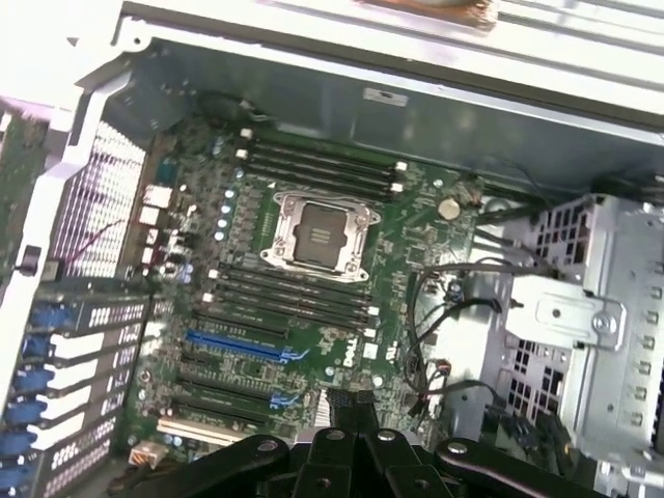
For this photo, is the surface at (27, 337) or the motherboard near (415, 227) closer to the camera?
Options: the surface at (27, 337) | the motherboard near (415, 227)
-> the surface at (27, 337)
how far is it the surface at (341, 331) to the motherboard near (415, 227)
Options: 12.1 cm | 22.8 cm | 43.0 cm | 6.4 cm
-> 12.1 cm
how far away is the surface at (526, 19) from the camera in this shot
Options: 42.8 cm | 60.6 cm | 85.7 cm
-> 42.8 cm
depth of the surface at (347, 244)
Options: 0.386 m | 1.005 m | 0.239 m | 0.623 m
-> 0.386 m
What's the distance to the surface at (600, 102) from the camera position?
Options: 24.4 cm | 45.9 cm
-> 24.4 cm
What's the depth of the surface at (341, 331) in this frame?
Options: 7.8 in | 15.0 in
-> 15.0 in
